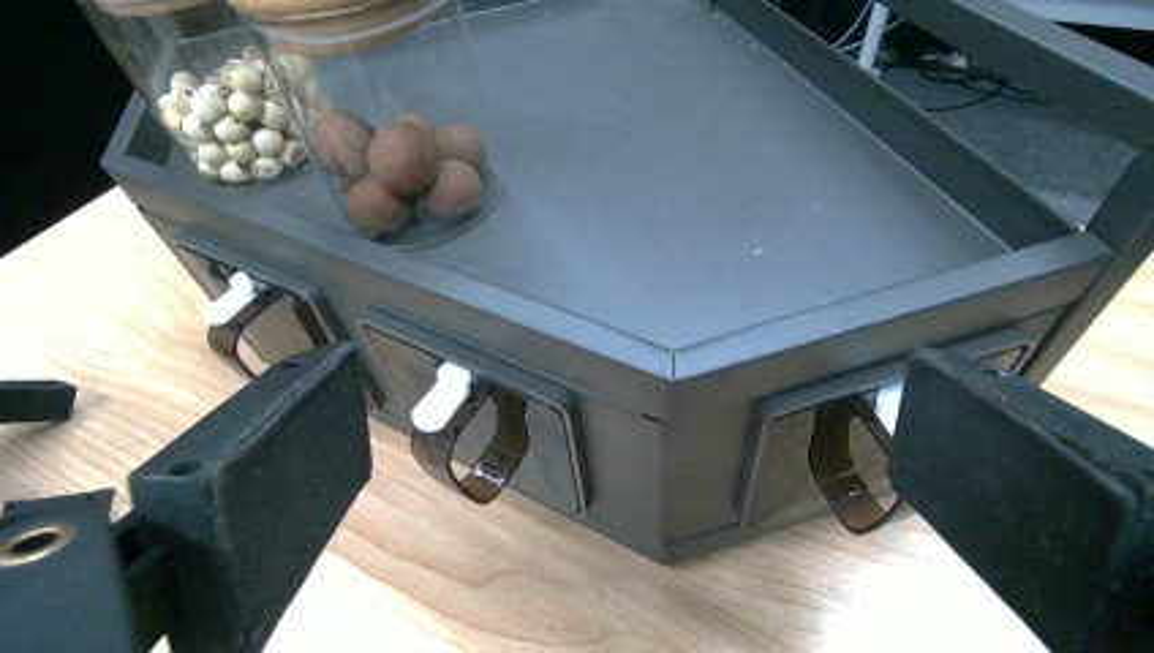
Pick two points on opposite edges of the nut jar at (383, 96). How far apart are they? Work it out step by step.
True size ≈ 5.8 cm
Edge pixels: (305, 137), (470, 52)
Size in pixels = √((470 - 305)² + (137 - 52)²) = 186 px
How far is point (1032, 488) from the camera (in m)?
0.07
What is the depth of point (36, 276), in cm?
42.5
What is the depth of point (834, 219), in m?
0.20
